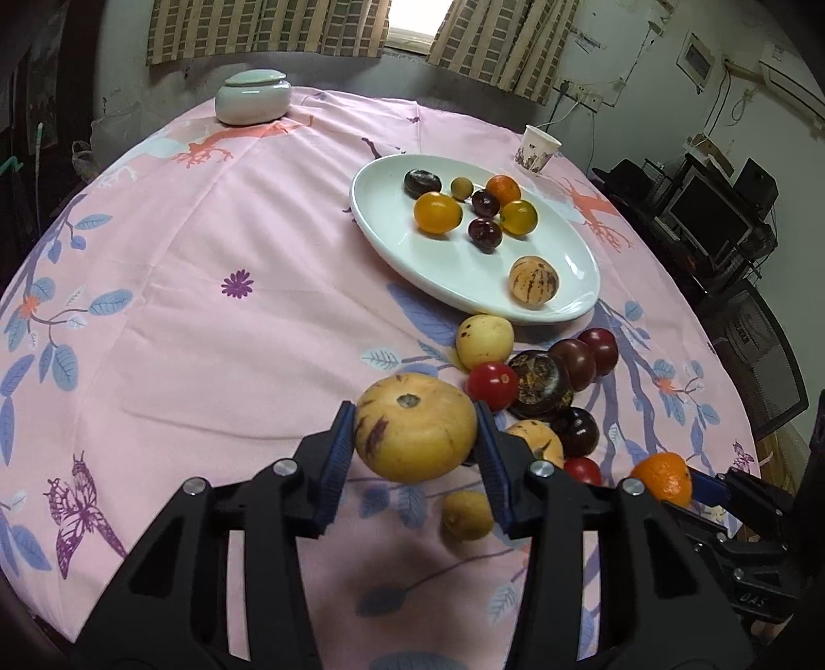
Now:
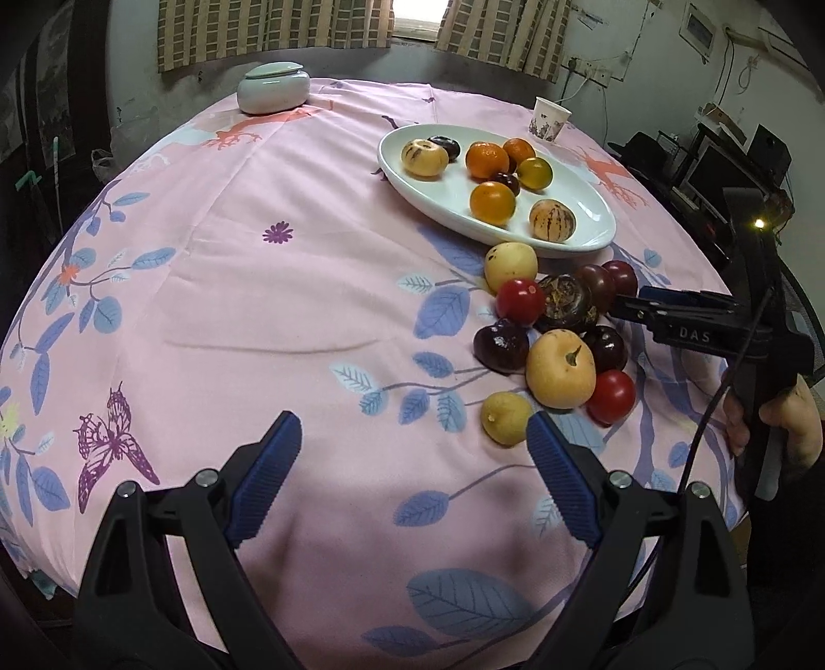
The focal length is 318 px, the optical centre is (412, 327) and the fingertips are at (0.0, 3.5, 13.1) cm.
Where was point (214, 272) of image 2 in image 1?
[167, 329]
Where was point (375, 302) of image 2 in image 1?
[334, 381]
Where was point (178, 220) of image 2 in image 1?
[137, 256]
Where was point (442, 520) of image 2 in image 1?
[400, 610]
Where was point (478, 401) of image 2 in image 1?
[440, 493]
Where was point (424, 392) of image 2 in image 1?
[384, 487]
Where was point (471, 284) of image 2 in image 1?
[440, 360]
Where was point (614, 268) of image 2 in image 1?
[595, 338]
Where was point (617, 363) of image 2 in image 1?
[587, 448]
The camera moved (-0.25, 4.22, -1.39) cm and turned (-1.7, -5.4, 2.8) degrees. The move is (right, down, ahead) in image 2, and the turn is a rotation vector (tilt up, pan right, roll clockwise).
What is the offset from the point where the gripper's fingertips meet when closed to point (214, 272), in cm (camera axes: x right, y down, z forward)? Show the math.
Same point in image 1: (167, 329)
Lens distortion: too large to triangulate
Depth by eye ~ 18.8 cm
Right of the camera ~ -13.8 cm
Down from the camera ~ -3.8 cm
Offset = (right, down, depth) - fingertips = (-13.8, -3.8, 18.8) - (0.0, 3.5, 13.1) = (-13.8, -7.3, 5.7) cm
Would closing now pinch that exact spot? no
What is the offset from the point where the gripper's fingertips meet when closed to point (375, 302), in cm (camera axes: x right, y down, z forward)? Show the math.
Same point in image 1: (334, 381)
Lens distortion: small
With the camera's turn undone = (334, 381) rotated by (1.7, 5.4, -2.8) degrees = (368, 373)
Disparity in y = 373 - 302 = 71 px
Pixels from centre = 373 - 327 = 46 px
Depth = (focal length * move down - pixels from centre * move ahead) / disparity = (318 * 4.22 - 46 * (-1.39)) / 71 = (1341.96 - (-63.94)) / 71 = 1405.9 / 71 = 19.8 cm
Right of the camera = (x - centre x) * depth / focal length = (375 - 412) * 19.8 / 318 = -2.3 cm
Down from the camera = (y - centre y) * depth / focal length = (302 - 327) * 19.8 / 318 = -1.6 cm
Offset = (right, down, depth) - fingertips = (-2.3, -1.6, 19.8) - (0.0, 3.5, 13.1) = (-2.3, -5.1, 6.7) cm
Would closing now pinch that exact spot? no
